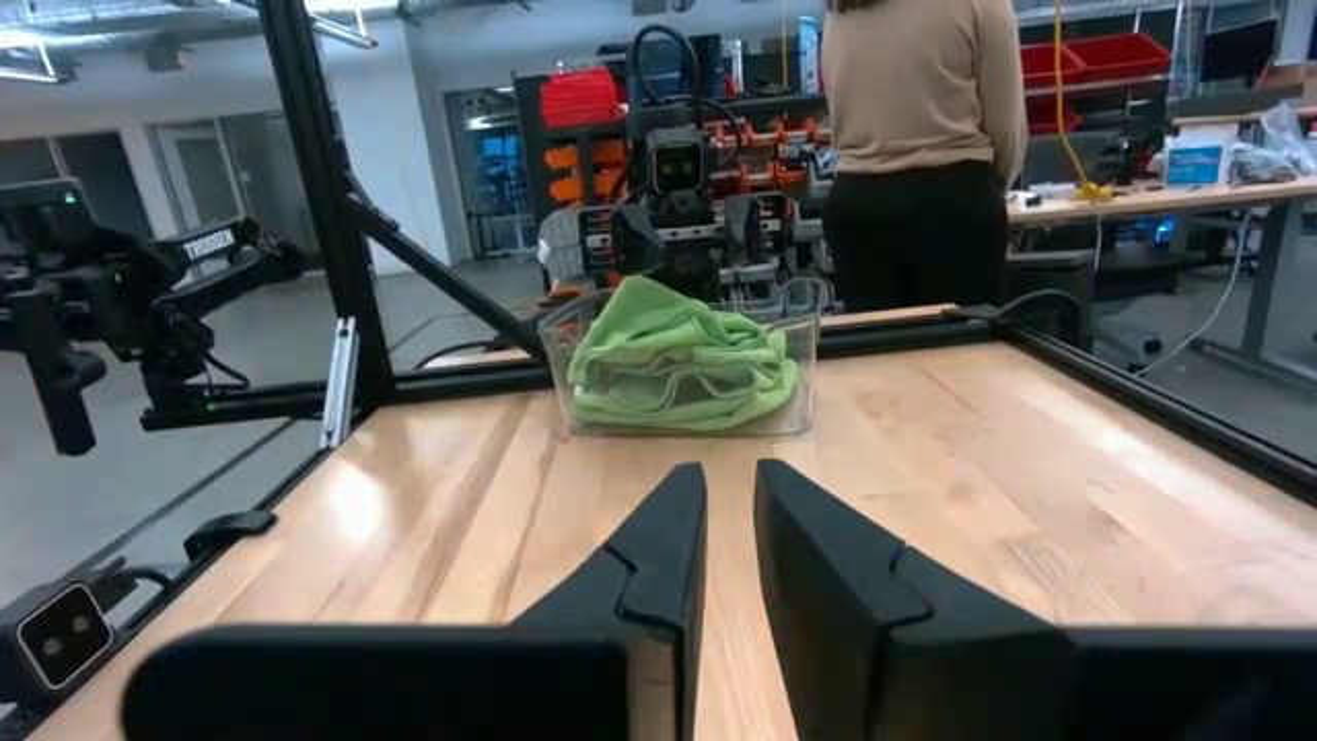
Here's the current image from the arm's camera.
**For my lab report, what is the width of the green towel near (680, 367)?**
About 11.2 centimetres

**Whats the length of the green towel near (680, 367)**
About 17.5 centimetres

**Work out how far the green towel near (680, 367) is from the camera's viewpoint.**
About 58.8 centimetres

